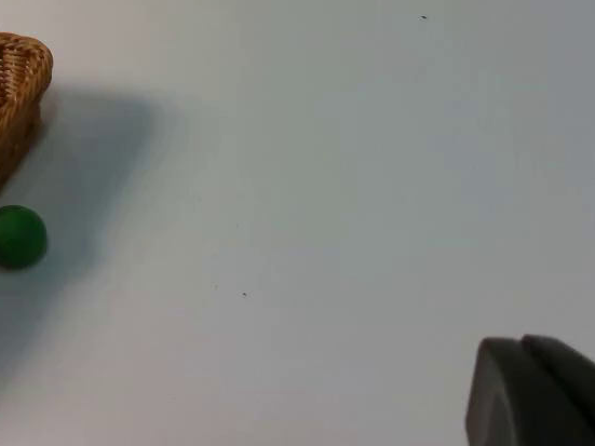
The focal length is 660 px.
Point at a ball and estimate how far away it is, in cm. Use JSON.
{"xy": [13, 237], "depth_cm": 46.0}
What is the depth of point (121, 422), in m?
0.404
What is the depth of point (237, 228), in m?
0.502
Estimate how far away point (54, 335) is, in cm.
44.7
